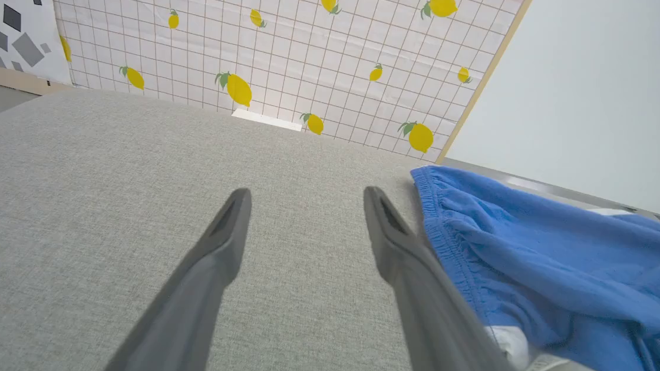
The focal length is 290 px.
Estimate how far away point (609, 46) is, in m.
0.834
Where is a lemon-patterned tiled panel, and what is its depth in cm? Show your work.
Position in the image: (287, 51)
Opposite edges: (70, 67), (494, 67)
Size in the image = 494 - 70 = 424 px
Real size ≈ 126.8 cm
Distance from the camera = focal length × real size / size in the image = 290 × 126.8 / 424 = 86.7 cm
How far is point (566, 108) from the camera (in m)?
0.954
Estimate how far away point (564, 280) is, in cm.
17.4
